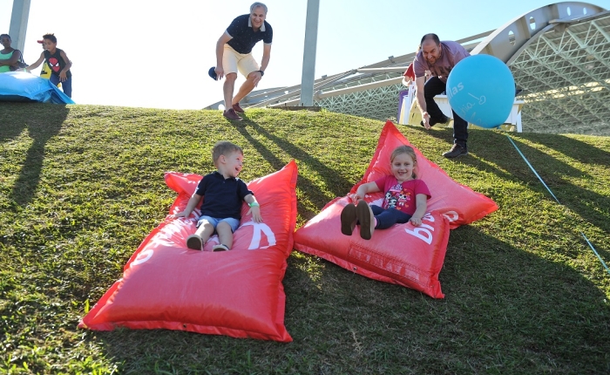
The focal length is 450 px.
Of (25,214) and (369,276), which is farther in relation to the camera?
(25,214)

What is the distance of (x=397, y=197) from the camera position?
12.7 ft

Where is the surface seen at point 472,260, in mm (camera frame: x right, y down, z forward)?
(1370, 594, 3670)

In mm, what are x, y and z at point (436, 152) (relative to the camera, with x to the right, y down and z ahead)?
(1826, -491, 6254)

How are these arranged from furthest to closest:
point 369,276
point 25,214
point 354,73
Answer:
point 354,73, point 25,214, point 369,276

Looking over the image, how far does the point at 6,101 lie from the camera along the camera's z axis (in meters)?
7.87

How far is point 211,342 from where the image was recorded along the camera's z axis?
2605mm

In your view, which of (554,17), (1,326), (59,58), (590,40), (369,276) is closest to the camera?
(1,326)

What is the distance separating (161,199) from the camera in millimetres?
4473

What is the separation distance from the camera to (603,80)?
32562mm

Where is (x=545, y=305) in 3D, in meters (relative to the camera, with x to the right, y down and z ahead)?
(1.66, 0.82, 3.11)

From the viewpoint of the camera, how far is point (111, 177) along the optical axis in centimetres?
487

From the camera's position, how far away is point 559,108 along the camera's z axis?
136ft

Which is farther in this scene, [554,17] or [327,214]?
[554,17]

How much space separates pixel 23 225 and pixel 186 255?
6.02ft

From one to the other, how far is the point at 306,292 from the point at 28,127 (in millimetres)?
5328

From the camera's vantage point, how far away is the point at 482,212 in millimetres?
4105

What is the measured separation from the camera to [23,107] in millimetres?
7531

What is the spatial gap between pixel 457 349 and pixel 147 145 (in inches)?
183

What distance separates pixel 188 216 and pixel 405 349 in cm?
200

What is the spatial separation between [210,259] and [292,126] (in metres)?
4.63

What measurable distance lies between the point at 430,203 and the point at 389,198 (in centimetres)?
40

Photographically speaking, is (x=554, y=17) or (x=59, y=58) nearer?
(x=59, y=58)
